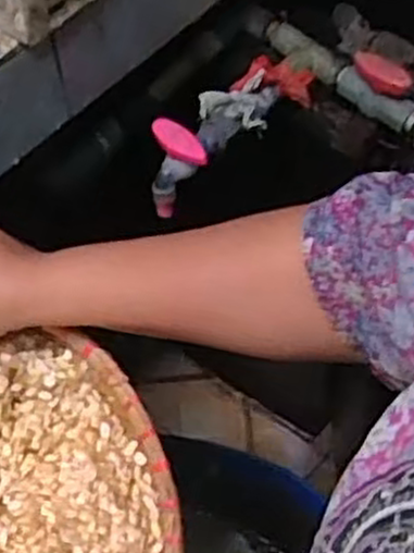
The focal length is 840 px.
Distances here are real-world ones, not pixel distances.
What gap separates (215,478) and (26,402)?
1.132 ft

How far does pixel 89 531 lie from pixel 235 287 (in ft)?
0.563

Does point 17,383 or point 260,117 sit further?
point 260,117

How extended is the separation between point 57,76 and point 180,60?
0.636ft

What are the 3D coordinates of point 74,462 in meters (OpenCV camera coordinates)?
(-0.086, 0.120, 0.530)

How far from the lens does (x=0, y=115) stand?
25.86 inches

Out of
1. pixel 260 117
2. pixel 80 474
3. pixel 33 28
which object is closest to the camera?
pixel 80 474

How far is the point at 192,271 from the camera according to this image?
464 millimetres

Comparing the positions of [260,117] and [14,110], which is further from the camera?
[260,117]

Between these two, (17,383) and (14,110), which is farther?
(14,110)

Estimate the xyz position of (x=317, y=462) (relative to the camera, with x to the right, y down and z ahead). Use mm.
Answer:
(182, 307, 1368)

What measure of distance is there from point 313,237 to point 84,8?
1.043 feet

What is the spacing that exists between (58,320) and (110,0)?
30.0cm

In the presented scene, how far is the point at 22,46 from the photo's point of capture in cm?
62.7

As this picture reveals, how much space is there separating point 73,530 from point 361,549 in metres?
0.250

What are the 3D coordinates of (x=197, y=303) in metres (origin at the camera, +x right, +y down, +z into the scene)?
(-0.006, 0.015, 0.464)

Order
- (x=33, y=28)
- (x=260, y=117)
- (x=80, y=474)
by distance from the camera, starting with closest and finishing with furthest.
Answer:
(x=80, y=474), (x=33, y=28), (x=260, y=117)

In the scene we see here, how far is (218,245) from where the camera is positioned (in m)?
0.466

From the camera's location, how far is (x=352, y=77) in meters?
0.798

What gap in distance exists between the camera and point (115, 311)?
480 millimetres

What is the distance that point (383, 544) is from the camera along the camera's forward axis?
278 mm

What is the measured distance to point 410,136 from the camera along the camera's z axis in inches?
30.73

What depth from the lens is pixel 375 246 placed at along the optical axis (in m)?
0.411
